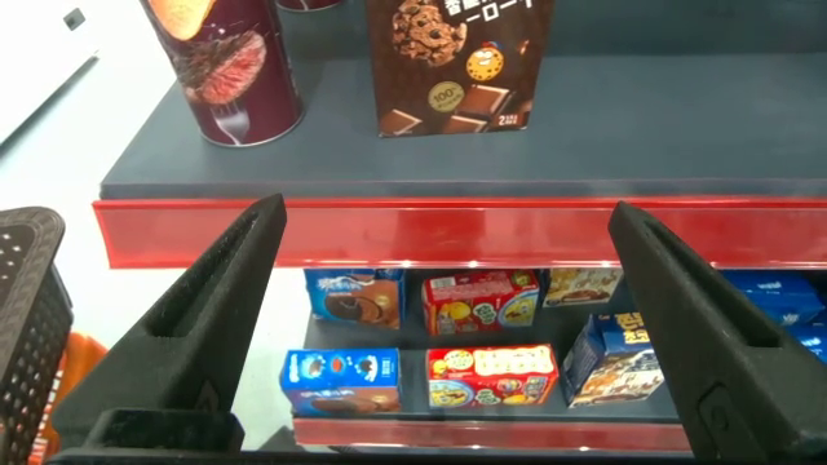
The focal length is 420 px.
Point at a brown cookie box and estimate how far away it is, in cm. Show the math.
Location: (427, 39)
Edges: (372, 68), (539, 68)
Size in pixels = 539 − 372 = 167 px
Real size ≈ 8.5 cm
Depth = focal length × real size / size in pixels = 420 × 8.5 / 167 = 21.4 cm
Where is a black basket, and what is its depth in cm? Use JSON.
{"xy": [35, 305], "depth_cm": 25.9}
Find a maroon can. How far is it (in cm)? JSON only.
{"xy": [220, 34], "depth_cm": 19.6}
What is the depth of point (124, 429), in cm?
6.1
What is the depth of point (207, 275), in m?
0.093
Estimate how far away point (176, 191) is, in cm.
23.3
